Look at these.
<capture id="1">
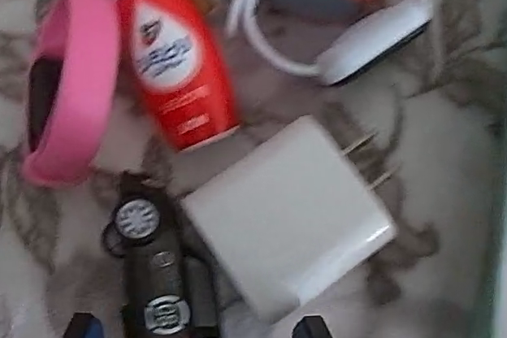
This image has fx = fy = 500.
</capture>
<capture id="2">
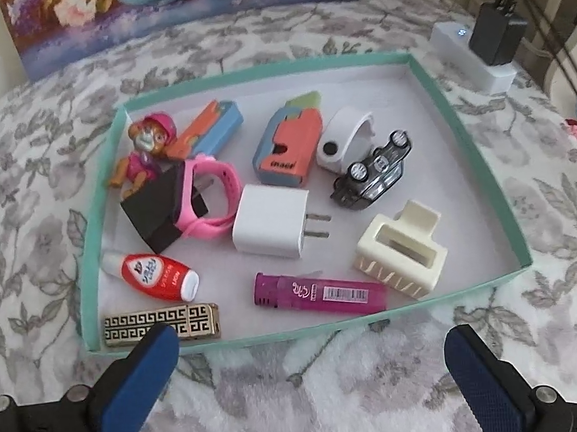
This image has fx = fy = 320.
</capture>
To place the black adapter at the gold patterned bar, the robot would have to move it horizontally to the left in the image.
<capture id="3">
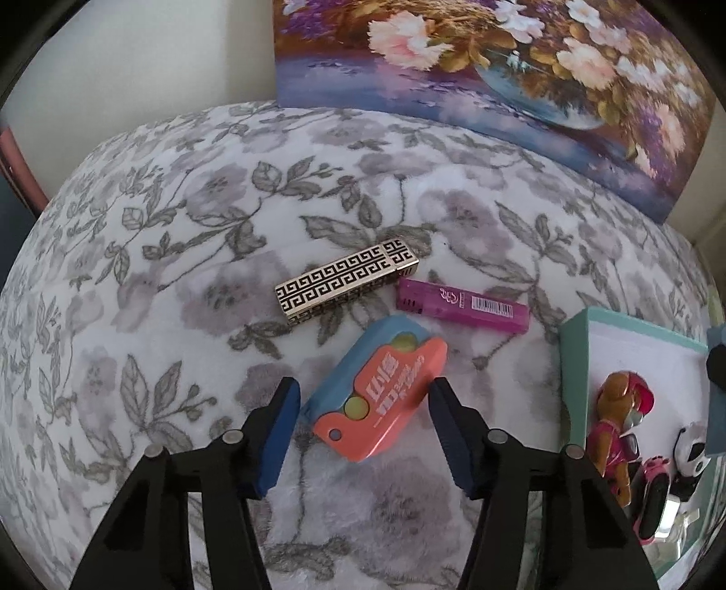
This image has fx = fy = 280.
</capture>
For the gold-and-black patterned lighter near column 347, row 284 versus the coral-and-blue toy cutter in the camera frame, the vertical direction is up.
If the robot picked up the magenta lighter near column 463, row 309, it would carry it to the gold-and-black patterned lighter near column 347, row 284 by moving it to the left in the frame.
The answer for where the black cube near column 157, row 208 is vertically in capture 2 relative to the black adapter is down.
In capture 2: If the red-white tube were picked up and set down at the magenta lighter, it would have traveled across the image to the right.
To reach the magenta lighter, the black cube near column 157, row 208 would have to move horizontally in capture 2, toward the right.
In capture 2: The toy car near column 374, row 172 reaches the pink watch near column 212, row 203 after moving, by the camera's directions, 116mm to the left, 18mm down and 28mm forward.
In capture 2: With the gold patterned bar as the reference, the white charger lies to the right in the picture.
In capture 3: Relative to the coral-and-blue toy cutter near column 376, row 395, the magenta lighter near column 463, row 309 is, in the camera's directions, 49mm to the right, 38mm up and 29mm forward.
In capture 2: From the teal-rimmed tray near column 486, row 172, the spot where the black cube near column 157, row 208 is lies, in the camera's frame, 236mm to the left, 29mm down and 12mm back.
